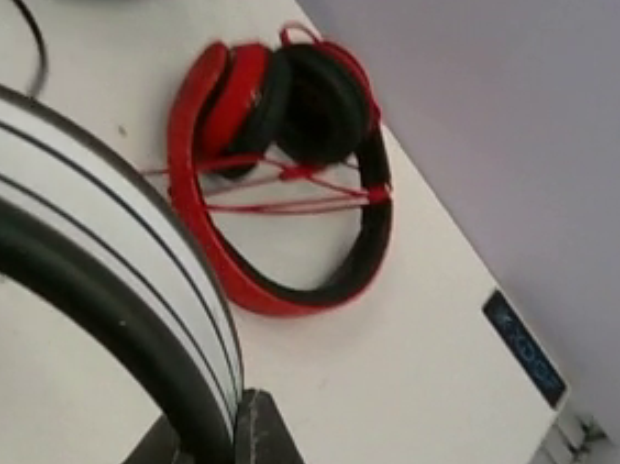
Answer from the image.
Give me the depth of the spot at [425, 227]. Round it. Answer: 71 cm.
Range to the spot at [117, 311]? Round it. Answer: 10 cm.
How far is the spot at [260, 460] from me, looking through this camera? Round it. Answer: 10 cm.
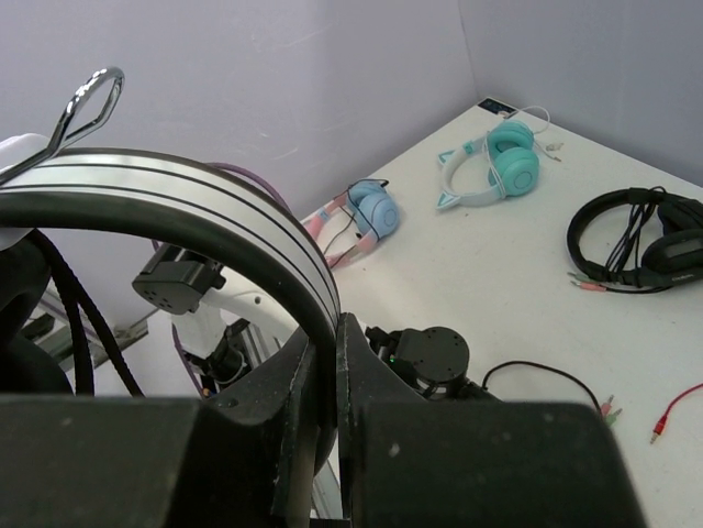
Give me the depth of the spot at [400, 196]. Round it. Answer: 92 cm.
Range to the white headband near [187, 204]? Round it. Answer: 10 cm.
How far is the spot at [472, 80] from me, looking through this camera? Round it. Answer: 102 cm.
